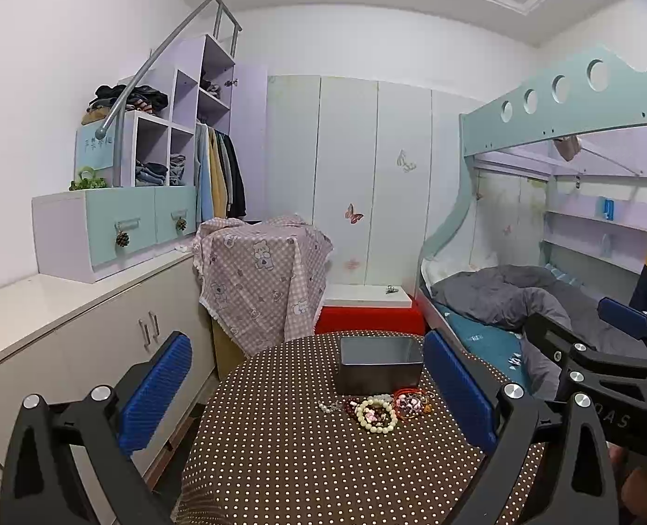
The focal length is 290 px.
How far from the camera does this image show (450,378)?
0.294ft

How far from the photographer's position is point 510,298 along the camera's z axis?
1203mm

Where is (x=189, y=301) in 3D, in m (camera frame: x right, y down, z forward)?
(-0.571, 0.170, 1.133)

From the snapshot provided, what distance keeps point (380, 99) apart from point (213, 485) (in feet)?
6.76

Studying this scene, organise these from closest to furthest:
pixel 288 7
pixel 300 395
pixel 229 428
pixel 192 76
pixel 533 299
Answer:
pixel 229 428 < pixel 300 395 < pixel 533 299 < pixel 192 76 < pixel 288 7

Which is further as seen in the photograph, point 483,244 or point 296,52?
point 483,244

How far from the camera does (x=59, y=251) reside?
25.79 inches

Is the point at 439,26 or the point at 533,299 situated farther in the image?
the point at 439,26

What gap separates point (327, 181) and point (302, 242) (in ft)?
2.27

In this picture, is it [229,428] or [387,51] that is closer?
[229,428]

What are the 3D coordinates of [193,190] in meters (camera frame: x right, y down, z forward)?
(-0.634, -0.351, 1.281)

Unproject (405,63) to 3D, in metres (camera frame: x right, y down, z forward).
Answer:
(0.609, -1.398, 1.627)

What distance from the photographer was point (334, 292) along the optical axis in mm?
1835

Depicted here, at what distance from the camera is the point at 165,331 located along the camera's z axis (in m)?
0.94

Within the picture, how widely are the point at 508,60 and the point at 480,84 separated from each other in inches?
18.64

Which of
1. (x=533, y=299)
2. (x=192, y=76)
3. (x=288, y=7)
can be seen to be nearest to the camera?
(x=533, y=299)

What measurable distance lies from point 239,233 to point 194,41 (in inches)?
44.69

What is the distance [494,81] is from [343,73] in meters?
1.21

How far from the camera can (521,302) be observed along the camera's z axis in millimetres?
1121

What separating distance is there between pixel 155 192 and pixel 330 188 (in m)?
1.15

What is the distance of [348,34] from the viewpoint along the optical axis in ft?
5.18

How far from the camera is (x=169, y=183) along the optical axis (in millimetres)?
1096

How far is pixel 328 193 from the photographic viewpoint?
186.3 cm
